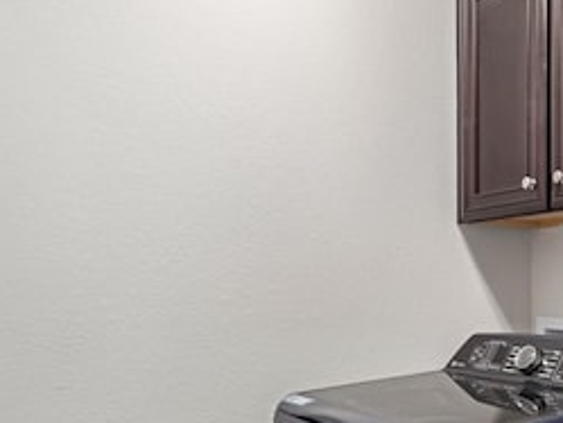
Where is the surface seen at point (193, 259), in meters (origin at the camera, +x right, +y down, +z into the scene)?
(-0.22, 0.13, 1.66)

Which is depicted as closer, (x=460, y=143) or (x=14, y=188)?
(x=14, y=188)

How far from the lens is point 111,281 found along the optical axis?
1.57m

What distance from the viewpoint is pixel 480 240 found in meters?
2.05

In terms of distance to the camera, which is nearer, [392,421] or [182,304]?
[392,421]

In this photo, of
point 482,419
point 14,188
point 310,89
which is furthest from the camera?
point 310,89

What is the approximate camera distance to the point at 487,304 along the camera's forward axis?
203 cm

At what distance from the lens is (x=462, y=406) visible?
1.34m

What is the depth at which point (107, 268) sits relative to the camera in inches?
62.0

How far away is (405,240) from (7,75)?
44.1 inches

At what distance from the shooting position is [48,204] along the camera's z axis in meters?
1.54

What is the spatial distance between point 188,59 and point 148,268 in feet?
1.76

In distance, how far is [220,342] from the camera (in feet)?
5.46

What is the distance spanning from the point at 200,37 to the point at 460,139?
84 cm

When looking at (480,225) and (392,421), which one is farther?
(480,225)

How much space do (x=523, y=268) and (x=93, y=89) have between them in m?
1.44

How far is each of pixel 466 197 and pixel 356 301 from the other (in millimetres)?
483

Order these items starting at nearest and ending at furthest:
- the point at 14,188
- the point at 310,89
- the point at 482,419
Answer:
the point at 482,419
the point at 14,188
the point at 310,89

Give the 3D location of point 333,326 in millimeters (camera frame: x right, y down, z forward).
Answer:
(153, 332, 1803)

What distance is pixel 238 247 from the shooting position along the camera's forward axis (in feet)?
5.62

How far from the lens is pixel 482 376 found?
170 cm

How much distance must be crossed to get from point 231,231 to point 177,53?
1.52 feet

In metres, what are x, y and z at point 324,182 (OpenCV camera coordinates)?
(0.13, -0.07, 1.84)
